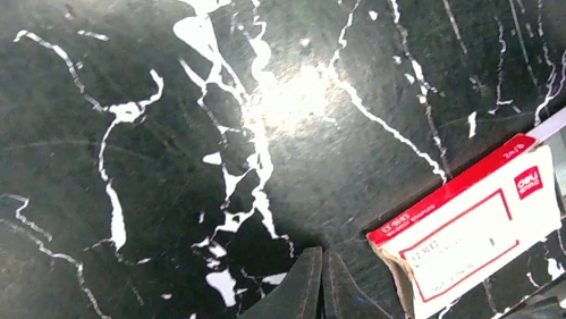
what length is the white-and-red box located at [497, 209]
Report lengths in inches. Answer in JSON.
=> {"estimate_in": 2.6}
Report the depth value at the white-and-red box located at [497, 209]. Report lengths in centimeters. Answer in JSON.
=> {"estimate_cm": 15.6}
